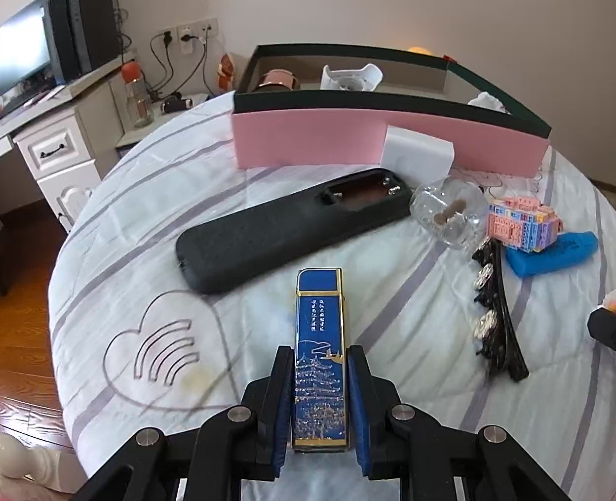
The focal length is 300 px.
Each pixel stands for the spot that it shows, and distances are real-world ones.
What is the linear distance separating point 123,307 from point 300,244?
98 mm

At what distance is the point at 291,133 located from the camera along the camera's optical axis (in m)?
0.204

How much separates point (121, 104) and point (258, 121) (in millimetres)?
1040

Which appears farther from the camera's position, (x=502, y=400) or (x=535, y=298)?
(x=535, y=298)

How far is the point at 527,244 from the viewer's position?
14.6 cm

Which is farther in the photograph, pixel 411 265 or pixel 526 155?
pixel 526 155

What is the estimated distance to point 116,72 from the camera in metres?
0.816

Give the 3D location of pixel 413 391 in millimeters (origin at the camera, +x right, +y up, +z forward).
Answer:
(43, -57, 109)

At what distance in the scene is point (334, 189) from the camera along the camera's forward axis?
0.594ft

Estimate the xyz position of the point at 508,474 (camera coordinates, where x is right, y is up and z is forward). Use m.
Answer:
(0.045, -0.049, 0.043)

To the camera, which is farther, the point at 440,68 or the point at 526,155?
the point at 440,68

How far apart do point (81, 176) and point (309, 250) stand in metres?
1.005

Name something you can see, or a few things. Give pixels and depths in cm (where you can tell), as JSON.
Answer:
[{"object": "clear glass jar", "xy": [452, 214]}, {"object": "black textured phone case", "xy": [275, 238], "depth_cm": 15.5}]

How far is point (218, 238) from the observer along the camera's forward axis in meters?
0.154

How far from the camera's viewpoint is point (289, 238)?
15.5 cm

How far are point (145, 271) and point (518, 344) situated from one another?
194 millimetres

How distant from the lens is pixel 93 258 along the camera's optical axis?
0.511 ft

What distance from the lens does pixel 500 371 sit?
0.112m
